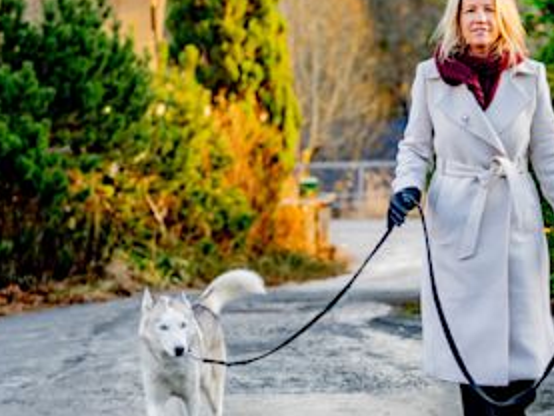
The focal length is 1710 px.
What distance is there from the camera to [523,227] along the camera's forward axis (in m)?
7.17

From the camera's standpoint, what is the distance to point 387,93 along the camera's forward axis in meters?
53.7

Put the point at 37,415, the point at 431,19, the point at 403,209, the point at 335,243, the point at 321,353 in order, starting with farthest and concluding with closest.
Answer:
the point at 431,19
the point at 335,243
the point at 321,353
the point at 37,415
the point at 403,209

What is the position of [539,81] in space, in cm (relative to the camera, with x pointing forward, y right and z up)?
(721, 111, 54)

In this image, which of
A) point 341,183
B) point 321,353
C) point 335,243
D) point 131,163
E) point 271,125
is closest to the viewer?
point 321,353

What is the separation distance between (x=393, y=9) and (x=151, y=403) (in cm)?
4810

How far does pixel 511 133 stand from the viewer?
23.5 feet

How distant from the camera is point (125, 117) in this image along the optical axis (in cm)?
1985

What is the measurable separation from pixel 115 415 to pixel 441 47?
3.56m

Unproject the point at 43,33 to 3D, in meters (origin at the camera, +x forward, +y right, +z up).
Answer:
(19.30, -2.60, 1.95)

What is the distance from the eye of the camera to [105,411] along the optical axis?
32.7 feet

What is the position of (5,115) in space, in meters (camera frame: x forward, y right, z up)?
(18.74, -2.93, 1.00)

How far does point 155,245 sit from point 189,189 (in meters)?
0.90

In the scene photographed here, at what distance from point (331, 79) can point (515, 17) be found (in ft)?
143

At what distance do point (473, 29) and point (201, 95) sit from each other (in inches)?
593

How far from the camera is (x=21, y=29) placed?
1923 cm

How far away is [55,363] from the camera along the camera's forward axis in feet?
40.3

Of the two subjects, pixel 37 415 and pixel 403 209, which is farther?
pixel 37 415

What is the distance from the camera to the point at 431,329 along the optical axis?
723 cm

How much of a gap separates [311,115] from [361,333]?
1481 inches

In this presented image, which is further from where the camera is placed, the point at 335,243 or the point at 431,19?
the point at 431,19

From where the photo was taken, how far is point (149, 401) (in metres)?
7.66

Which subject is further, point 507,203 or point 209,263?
point 209,263
